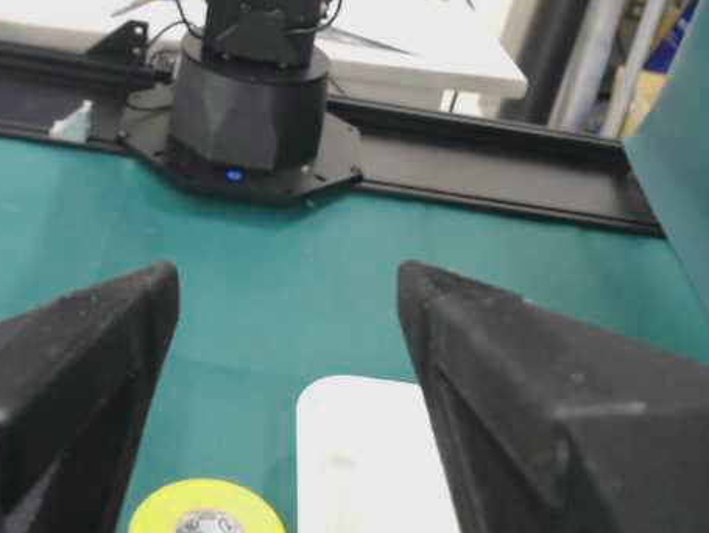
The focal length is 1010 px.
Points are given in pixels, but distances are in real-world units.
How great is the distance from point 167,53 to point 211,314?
1.367ft

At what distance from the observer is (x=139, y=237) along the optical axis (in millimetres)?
718

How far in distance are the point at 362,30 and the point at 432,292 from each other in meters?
1.193

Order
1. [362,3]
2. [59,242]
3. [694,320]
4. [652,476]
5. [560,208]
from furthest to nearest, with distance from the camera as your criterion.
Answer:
[362,3] > [560,208] > [694,320] > [59,242] > [652,476]

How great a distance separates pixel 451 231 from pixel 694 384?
0.735 meters

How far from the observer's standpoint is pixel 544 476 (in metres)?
0.092

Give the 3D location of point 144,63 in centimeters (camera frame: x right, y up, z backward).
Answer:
(-20.3, 19.7, -96.8)

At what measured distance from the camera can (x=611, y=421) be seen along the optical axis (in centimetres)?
8.7

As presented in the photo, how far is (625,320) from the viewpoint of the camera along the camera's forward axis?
76.2 cm

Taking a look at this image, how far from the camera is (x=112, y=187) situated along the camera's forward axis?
0.772m

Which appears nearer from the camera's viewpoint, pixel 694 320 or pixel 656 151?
pixel 694 320

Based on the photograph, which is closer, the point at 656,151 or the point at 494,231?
the point at 494,231

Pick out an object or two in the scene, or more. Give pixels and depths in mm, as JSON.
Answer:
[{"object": "case", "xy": [363, 487], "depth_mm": 545}, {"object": "yellow roll", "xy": [209, 530], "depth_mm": 491}]

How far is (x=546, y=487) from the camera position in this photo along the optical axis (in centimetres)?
9.2

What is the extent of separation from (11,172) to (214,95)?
6.51 inches

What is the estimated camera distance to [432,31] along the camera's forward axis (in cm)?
134.3

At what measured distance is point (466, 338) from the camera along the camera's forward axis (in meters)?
0.117

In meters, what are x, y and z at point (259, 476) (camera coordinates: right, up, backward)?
(-0.051, -0.112, -0.540)
